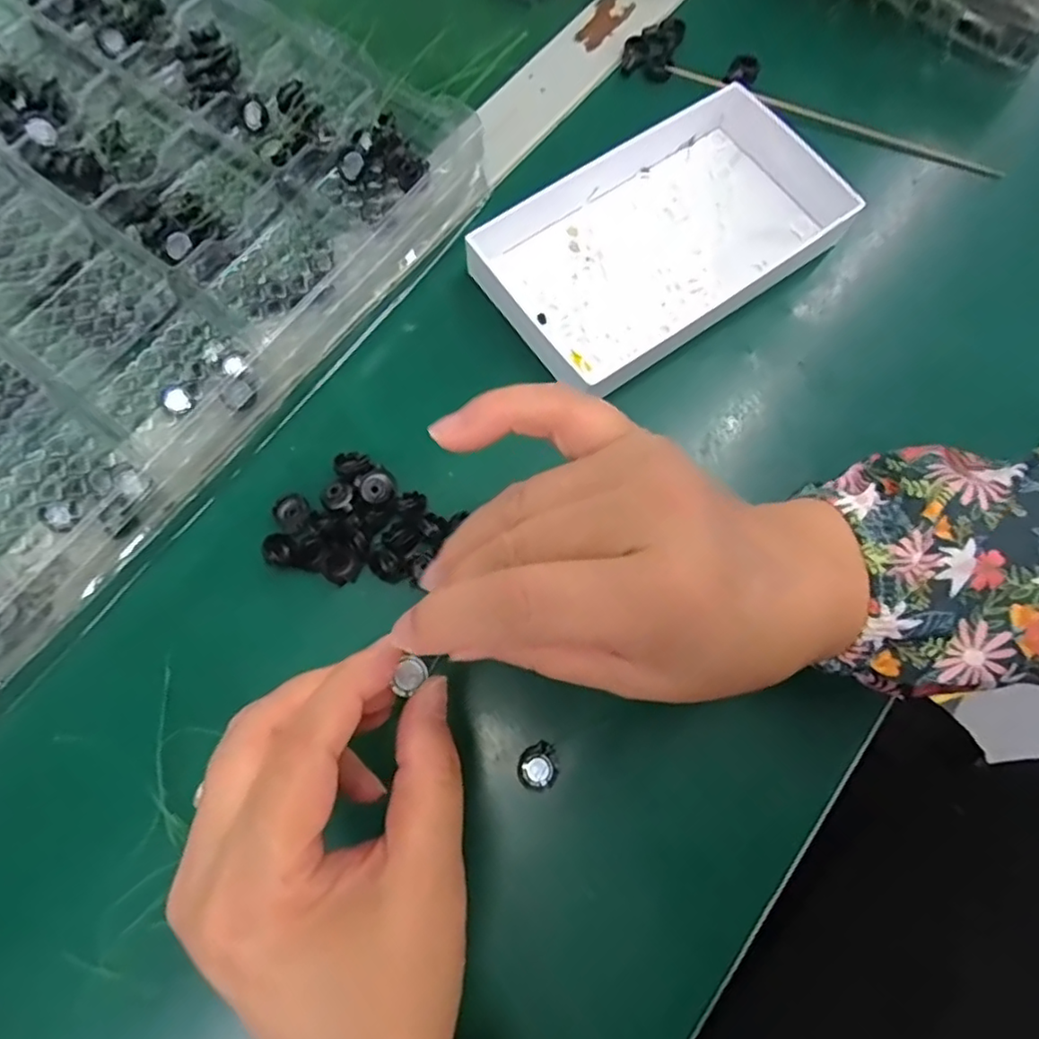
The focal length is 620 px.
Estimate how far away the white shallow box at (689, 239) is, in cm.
31.7
